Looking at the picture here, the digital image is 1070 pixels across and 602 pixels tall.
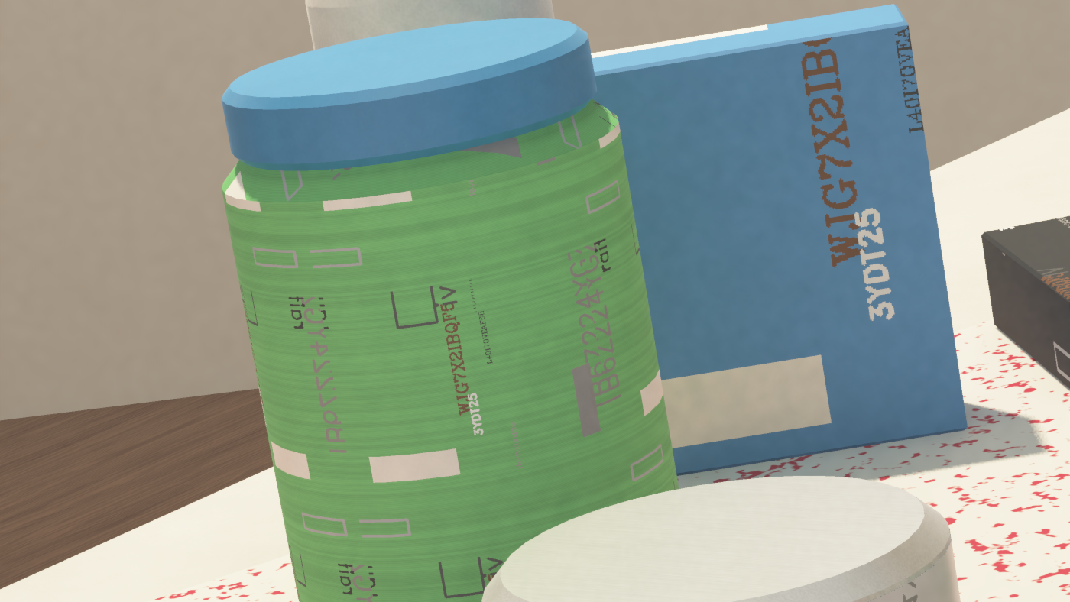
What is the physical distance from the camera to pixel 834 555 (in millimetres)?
679

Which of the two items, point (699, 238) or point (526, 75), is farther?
point (699, 238)

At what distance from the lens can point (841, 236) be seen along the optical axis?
867 mm

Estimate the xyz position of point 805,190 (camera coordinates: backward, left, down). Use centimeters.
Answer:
(-86.5, -6.0, -2.4)

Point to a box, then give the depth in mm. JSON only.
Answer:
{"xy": [787, 237], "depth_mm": 867}

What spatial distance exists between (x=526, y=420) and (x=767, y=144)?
4.84 inches

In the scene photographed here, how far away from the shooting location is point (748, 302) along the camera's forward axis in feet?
2.856

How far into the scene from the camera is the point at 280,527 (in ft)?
2.969

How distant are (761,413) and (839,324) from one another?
0.027m

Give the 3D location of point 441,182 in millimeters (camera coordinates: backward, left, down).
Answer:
(-756, 18, -23)

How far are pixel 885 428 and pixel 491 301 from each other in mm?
147

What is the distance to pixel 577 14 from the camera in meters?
4.040

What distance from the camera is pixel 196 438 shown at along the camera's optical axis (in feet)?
13.190

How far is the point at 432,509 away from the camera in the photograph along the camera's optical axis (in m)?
0.770

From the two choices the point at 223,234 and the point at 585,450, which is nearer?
the point at 585,450

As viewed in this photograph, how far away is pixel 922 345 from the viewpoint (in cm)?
87.2

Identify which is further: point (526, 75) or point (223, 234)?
point (223, 234)

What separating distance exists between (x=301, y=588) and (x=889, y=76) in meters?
0.176
